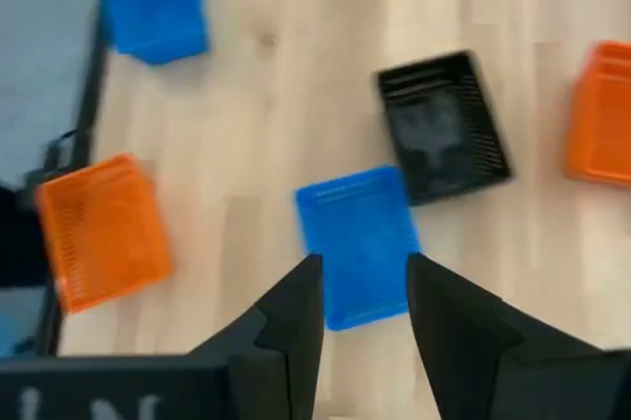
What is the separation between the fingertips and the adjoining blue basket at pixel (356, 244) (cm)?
34.8
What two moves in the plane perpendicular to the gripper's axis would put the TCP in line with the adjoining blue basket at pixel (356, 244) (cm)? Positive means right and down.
[1.7, 14.3]
